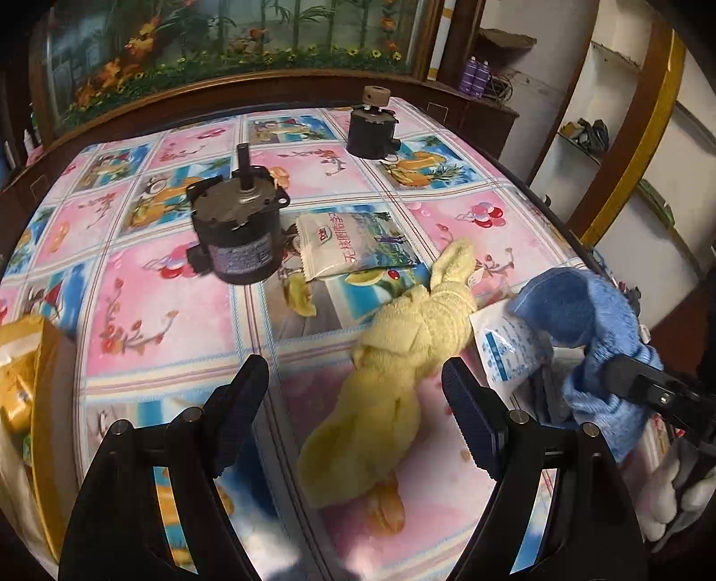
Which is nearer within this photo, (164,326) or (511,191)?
(164,326)

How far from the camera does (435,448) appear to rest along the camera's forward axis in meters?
0.136

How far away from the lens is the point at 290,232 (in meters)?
0.225

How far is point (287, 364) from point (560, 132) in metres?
1.331

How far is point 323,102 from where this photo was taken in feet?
1.565

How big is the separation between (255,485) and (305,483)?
0.094ft

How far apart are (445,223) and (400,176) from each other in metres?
0.093

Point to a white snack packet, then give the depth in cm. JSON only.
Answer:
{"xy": [339, 246], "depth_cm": 19.8}

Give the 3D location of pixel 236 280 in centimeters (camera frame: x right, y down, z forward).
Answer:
(-8.2, -0.8, 17.9)

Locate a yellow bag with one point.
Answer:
(22, 371)

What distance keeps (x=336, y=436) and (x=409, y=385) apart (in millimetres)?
44

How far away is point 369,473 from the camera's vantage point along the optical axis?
0.111m

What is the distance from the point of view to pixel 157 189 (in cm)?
24.9

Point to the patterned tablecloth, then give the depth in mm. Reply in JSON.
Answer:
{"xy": [170, 304], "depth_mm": 167}

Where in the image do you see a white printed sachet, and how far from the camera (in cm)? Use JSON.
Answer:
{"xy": [510, 344], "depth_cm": 15.5}

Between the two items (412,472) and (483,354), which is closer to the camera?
(412,472)

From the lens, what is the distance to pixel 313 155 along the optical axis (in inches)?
12.50

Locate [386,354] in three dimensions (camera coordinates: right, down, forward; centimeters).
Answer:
(1.6, 3.1, 13.6)

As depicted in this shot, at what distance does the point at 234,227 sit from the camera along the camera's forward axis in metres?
0.145

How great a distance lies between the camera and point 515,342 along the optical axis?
0.155 m

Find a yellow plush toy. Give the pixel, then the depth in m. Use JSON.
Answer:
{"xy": [402, 352], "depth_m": 0.134}
